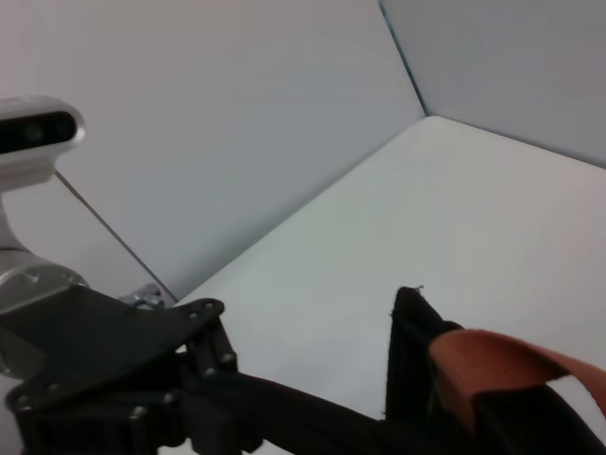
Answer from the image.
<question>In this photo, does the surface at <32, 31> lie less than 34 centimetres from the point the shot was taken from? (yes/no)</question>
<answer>No.</answer>
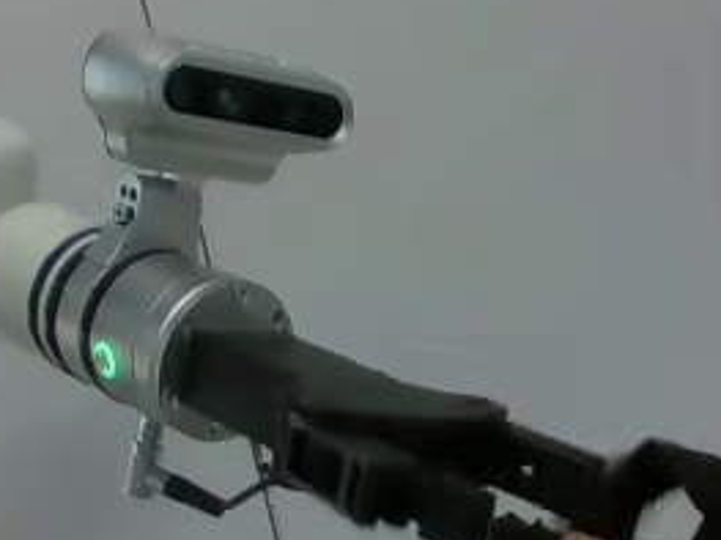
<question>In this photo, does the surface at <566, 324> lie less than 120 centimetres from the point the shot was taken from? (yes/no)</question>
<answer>Yes.</answer>
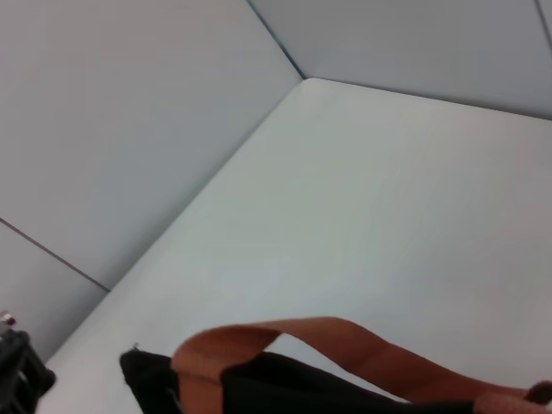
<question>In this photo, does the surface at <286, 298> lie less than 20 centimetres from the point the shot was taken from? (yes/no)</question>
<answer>No.</answer>
